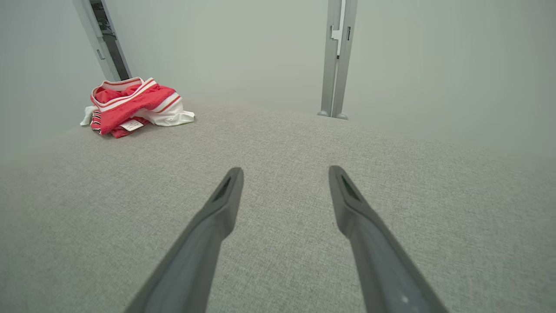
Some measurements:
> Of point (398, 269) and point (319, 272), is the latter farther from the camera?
yes
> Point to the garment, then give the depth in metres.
(130, 104), 0.380 m
